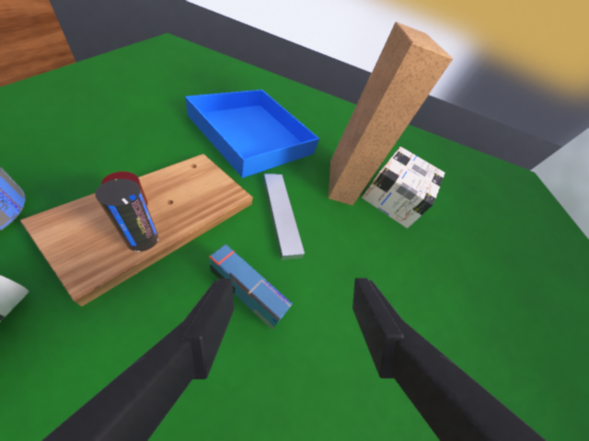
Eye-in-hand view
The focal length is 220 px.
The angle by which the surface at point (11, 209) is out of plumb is 0°.
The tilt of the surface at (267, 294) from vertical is 90°.
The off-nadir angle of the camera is 40°.
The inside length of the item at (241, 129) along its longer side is 13 cm.
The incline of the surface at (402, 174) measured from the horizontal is 0°.
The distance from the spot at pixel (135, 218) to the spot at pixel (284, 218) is 13 cm.
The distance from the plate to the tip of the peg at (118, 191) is 5 cm.
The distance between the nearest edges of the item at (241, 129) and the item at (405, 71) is 3 cm.
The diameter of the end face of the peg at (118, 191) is 2 cm.
